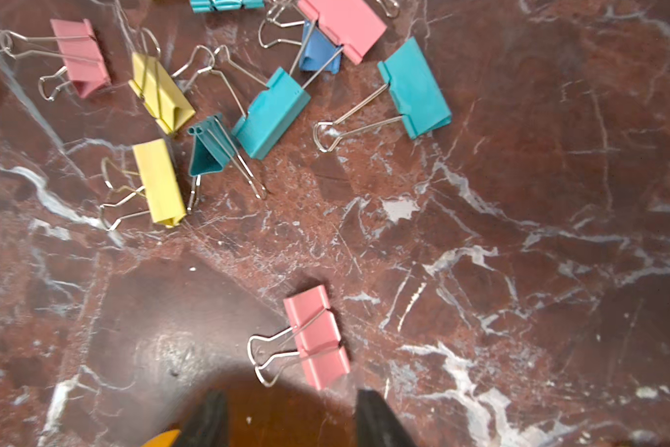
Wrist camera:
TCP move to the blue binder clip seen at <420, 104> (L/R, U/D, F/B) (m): right by 0.077 / up by 0.054 / forward by 0.144
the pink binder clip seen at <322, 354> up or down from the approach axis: down
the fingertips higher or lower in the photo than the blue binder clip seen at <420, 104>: lower
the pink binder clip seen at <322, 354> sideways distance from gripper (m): right by 0.019
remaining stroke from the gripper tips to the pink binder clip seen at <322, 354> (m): 0.087
